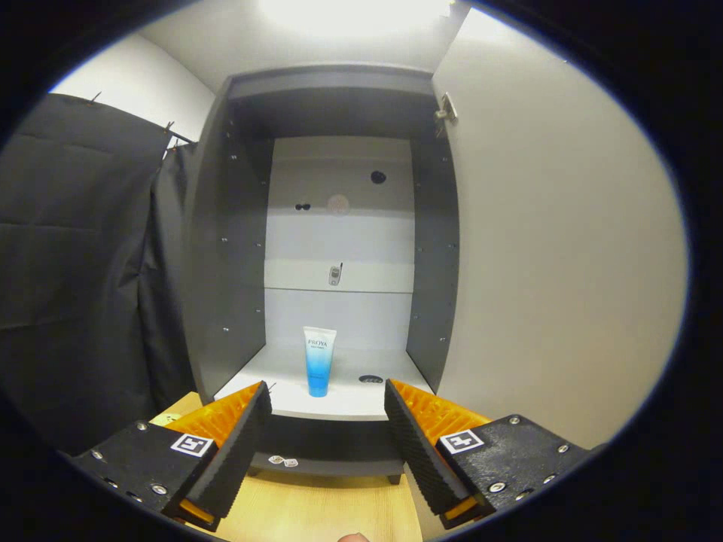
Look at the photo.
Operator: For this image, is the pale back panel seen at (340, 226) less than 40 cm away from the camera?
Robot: no
